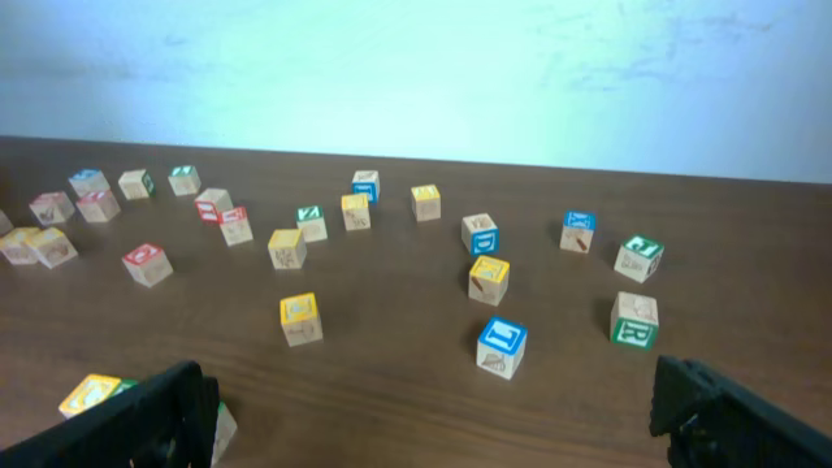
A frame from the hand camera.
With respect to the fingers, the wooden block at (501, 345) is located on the right.
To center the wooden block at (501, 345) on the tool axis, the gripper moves 67 mm right and 141 mm down.
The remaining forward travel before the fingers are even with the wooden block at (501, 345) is 186 mm.
